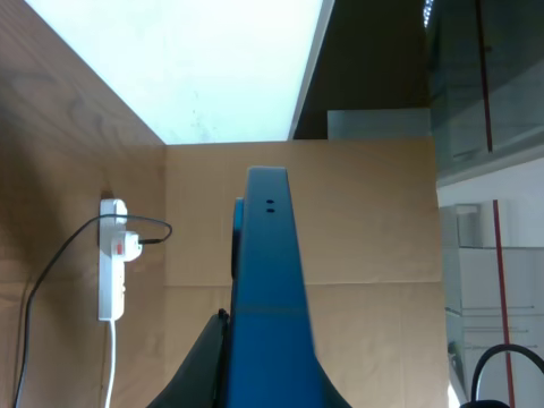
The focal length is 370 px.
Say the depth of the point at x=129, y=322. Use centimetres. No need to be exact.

75 cm

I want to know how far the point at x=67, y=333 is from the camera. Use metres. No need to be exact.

0.50 m

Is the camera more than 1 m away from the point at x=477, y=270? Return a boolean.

True

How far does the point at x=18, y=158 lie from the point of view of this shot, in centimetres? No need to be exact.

40 cm

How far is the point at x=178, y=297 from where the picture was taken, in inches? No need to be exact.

41 in

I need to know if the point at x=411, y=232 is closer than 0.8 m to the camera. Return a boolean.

False

